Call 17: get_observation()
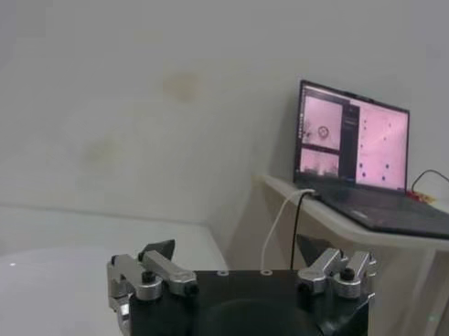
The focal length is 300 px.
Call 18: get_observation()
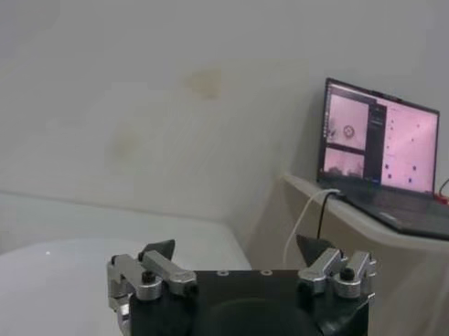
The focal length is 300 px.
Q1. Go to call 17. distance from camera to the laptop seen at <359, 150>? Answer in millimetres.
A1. 775 millimeters

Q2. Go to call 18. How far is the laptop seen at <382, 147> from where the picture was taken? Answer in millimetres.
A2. 752 millimeters

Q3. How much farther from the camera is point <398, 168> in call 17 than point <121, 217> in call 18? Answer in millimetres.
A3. 173 millimeters

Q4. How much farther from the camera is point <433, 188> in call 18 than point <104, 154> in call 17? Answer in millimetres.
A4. 125 millimeters

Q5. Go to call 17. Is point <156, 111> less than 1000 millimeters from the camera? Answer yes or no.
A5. yes

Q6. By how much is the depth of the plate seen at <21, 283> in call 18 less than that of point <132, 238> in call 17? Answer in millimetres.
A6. 230 millimeters

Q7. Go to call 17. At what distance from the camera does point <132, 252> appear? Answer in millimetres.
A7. 551 millimeters

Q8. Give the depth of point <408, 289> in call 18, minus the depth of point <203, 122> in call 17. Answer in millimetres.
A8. 225 millimeters

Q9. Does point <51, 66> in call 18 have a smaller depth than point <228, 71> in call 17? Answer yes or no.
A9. yes

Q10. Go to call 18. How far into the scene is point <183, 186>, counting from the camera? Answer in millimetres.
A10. 722 millimeters

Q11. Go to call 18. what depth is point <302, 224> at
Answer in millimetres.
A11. 650 millimeters

